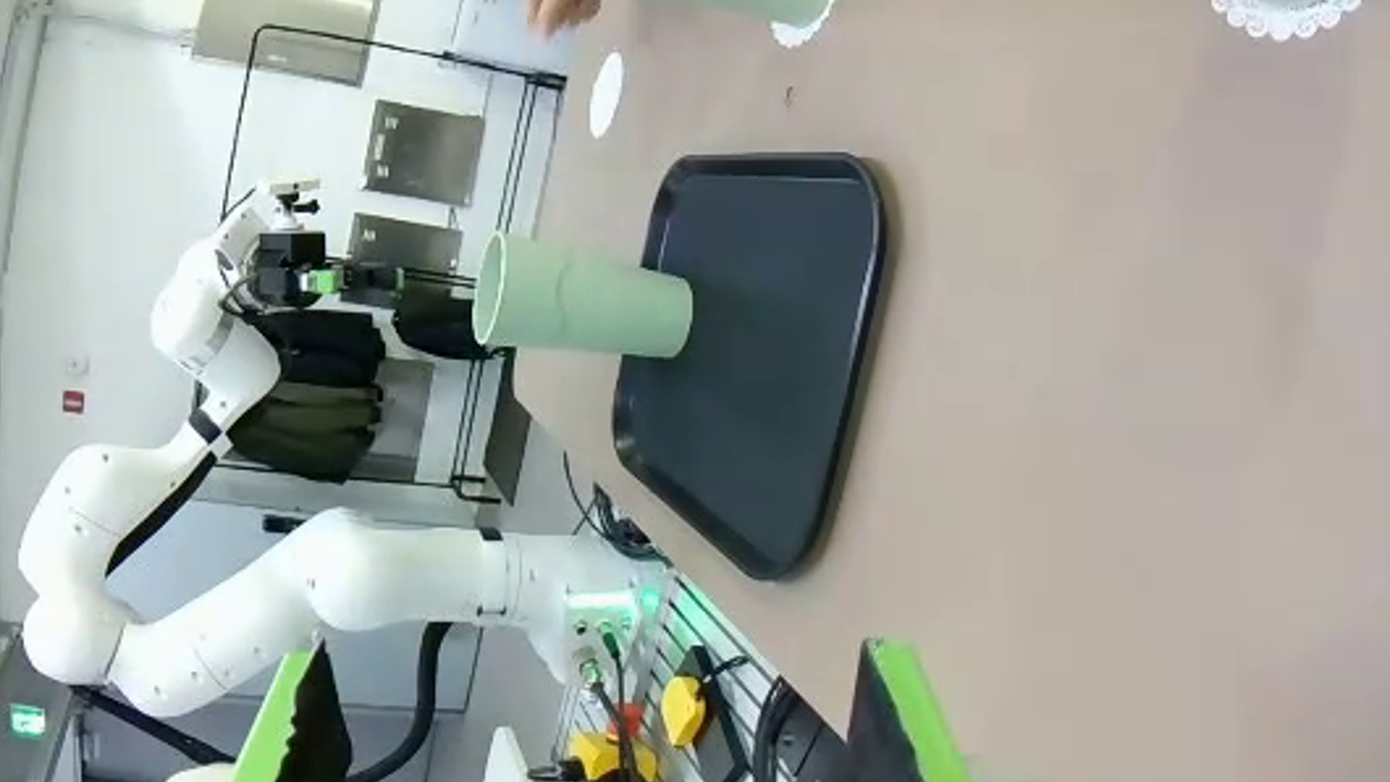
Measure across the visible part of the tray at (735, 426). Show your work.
Actual size ≈ 26.4 cm
Opposite edges: (706, 537), (785, 157)
Apparent size = √((785 - 706)² + (537 - 157)²) = 388 px
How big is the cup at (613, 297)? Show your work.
Actual size ≈ 17.0 cm
Opposite edges: (477, 288), (692, 303)
Apparent size = √((692 - 477)² + (303 - 288)²) = 216 px
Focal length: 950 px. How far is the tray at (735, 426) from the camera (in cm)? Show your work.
Depth = focal length × actual size / apparent size = 950 × 26.4 / 388 = 64.6 cm
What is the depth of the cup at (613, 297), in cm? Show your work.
Depth = focal length × actual size / apparent size = 950 × 17.0 / 216 = 74.8 cm
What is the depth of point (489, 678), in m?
4.26
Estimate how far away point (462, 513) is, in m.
4.47
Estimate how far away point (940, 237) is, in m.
0.46
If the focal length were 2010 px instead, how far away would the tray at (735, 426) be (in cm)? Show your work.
Depth = focal length × actual size / apparent size = 2010 × 26.4 / 388 = 136.8 cm
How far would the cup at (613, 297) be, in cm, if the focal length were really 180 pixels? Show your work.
Depth = focal length × actual size / apparent size = 180 × 17.0 / 216 = 14.2 cm
